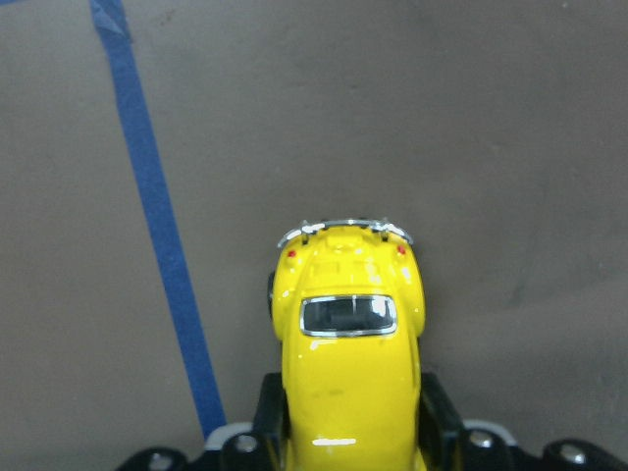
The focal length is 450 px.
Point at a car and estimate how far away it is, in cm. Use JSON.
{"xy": [347, 303], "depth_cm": 13.1}
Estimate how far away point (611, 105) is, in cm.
13.8
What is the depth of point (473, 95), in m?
0.141
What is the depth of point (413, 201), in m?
0.149
